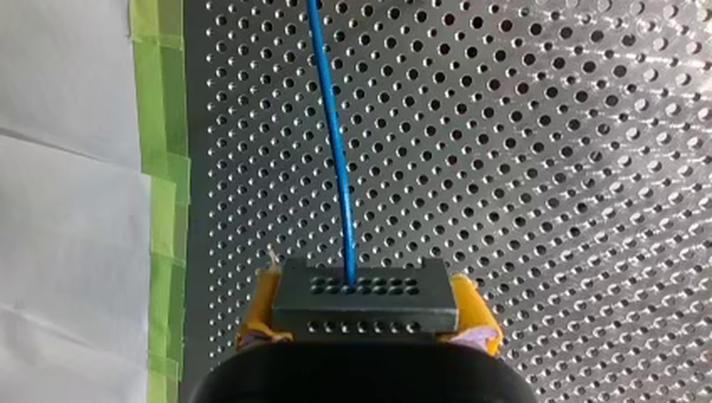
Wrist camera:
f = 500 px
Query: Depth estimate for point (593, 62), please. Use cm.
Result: 34.8 cm.
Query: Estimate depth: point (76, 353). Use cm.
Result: 61.1 cm.
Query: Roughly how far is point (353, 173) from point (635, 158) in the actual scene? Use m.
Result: 0.210 m.
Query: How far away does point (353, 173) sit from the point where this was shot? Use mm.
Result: 423 mm.
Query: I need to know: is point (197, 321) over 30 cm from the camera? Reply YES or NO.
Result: YES.
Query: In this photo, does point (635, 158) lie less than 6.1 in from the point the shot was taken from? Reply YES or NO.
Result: NO.
